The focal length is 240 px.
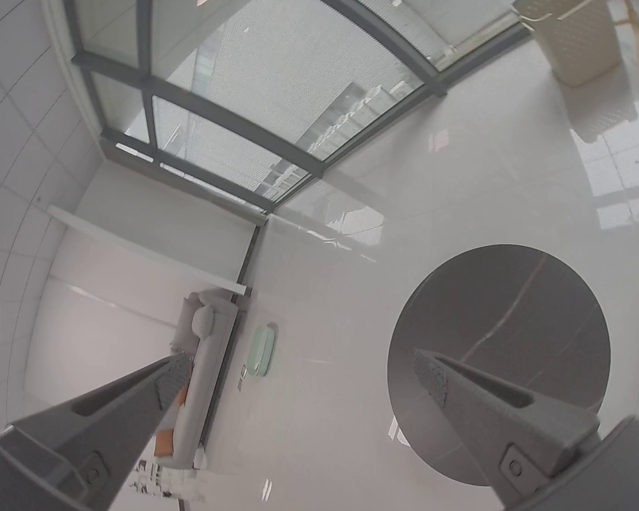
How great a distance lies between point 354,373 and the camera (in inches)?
44.91

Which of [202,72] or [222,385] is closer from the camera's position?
[202,72]

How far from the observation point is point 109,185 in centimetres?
226.9

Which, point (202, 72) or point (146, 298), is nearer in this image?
point (202, 72)

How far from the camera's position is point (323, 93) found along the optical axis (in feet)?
5.116

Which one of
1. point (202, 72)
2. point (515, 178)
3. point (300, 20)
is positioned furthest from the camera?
point (202, 72)

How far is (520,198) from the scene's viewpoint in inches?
28.91

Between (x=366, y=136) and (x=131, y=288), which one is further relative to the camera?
(x=131, y=288)

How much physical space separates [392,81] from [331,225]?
1.149 meters

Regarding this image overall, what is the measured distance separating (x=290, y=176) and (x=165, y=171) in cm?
174.9

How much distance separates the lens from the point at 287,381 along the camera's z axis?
1.592 meters

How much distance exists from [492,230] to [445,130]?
2.324 feet

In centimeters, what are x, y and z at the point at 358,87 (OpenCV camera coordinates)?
(29.4, -117.4, 144.1)

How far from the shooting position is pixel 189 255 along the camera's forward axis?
2.915 meters

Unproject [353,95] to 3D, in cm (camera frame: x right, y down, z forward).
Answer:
(26.4, -116.2, 152.5)

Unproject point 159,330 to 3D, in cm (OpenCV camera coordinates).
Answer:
(-213.0, 105.6, 276.0)

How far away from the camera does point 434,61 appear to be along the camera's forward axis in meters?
1.116

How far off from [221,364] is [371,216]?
251.3cm

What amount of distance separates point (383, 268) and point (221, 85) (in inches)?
75.90

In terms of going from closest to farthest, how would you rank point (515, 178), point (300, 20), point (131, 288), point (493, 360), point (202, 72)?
1. point (493, 360)
2. point (515, 178)
3. point (300, 20)
4. point (202, 72)
5. point (131, 288)

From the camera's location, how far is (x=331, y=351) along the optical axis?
1.357 m

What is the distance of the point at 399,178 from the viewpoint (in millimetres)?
1398

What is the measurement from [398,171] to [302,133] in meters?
1.084
